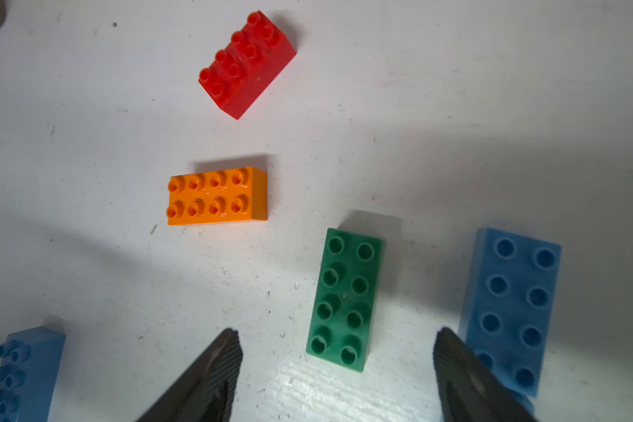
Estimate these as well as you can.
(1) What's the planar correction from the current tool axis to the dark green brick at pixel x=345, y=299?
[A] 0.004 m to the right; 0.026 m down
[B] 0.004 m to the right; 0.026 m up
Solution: A
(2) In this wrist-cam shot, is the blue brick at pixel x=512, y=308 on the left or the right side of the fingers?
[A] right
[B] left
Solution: A
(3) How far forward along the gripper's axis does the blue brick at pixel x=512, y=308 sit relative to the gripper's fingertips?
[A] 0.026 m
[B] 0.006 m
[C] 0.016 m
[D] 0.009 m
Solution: A
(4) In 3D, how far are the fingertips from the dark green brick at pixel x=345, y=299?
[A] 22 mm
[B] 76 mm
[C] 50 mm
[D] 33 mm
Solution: C
